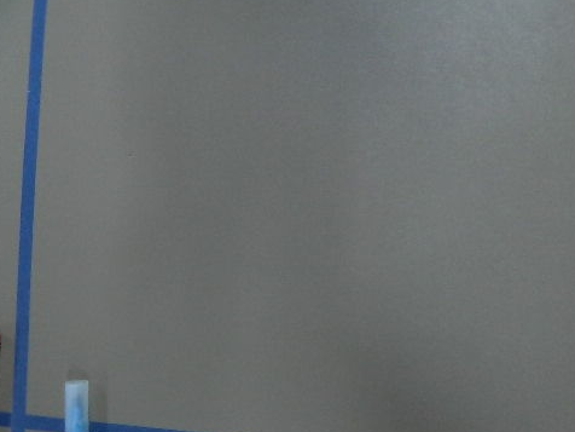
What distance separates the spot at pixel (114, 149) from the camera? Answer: That's 38.2cm.
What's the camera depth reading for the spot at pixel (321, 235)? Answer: About 35.8cm from the camera.
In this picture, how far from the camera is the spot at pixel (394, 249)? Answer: Around 35.1cm.
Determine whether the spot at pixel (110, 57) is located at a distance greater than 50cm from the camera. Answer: Nope
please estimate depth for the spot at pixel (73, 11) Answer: 39.2cm, roughly.
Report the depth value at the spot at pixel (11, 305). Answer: Roughly 38.6cm from the viewpoint.
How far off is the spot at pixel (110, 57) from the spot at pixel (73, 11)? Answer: Around 4.5cm, point to point.
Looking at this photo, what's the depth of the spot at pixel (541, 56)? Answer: Close to 34.5cm.
